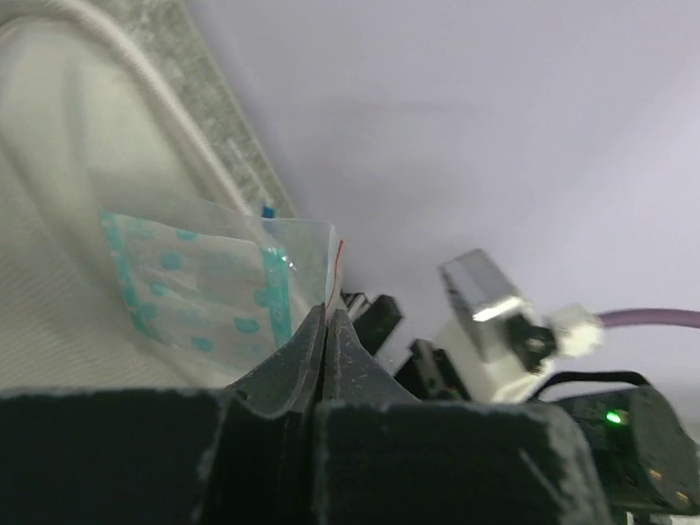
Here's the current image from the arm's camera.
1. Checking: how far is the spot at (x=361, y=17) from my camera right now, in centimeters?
48.0 centimetres
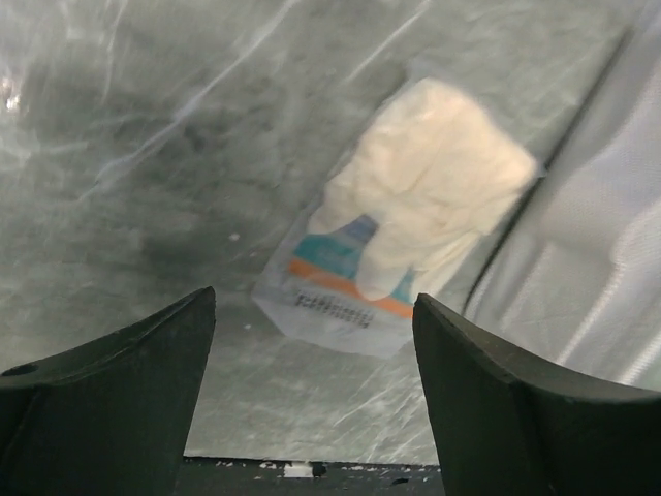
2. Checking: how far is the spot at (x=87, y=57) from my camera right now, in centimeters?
10.9 centimetres
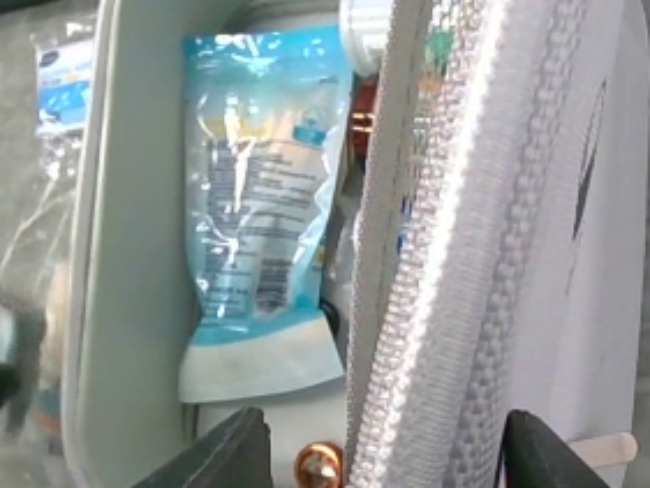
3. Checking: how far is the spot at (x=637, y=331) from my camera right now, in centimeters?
35.3 centimetres
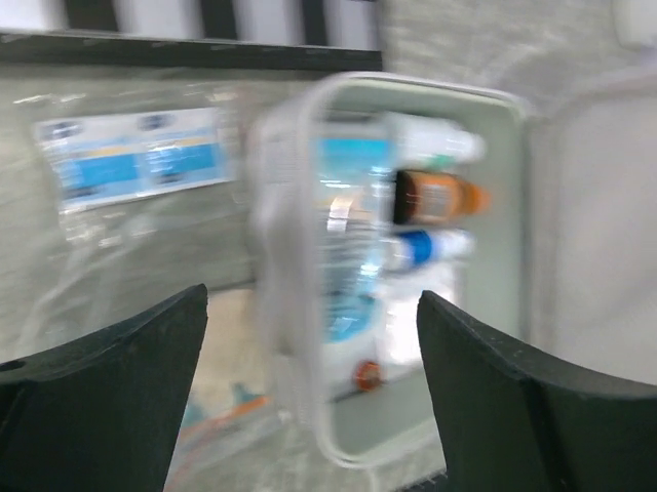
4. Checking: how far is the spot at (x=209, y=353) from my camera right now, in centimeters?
28.9 centimetres
